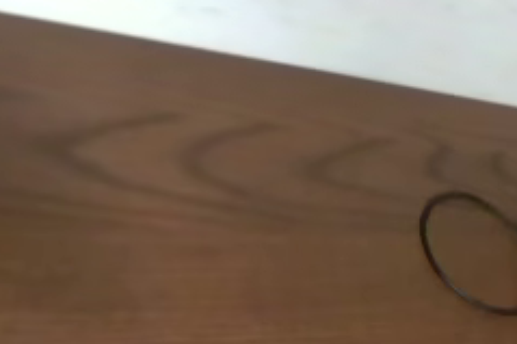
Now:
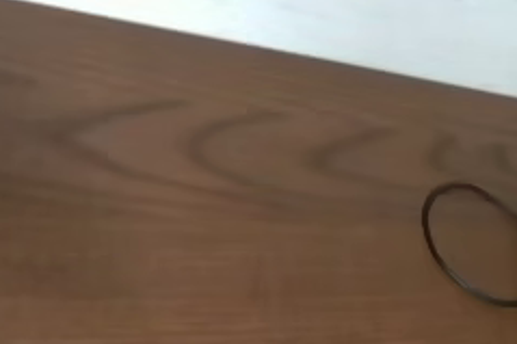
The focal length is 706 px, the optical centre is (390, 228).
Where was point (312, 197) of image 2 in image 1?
[310, 208]
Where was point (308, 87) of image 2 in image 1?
[305, 98]
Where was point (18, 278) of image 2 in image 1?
[17, 291]
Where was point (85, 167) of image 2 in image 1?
[83, 181]
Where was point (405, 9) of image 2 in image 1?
[401, 20]
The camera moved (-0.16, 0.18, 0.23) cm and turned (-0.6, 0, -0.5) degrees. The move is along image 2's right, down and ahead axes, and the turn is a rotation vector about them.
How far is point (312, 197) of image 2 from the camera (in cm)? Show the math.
In image 1: (310, 208)
Lens distortion: small
With the camera's turn undone = (310, 208) rotated by (0.6, 0, 0.5) degrees = (310, 200)
Shift in y = 200 − 197 = 3 px, too small to triangulate
Depth by eye ≈ 56.4 cm
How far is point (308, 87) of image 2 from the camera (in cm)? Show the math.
In image 1: (305, 98)
Lens distortion: small
With the camera's turn undone = (305, 98) rotated by (0.6, 0, 0.5) degrees = (306, 90)
Shift in y = 90 − 87 = 3 px, too small to triangulate
Depth by eye ≈ 61.1 cm
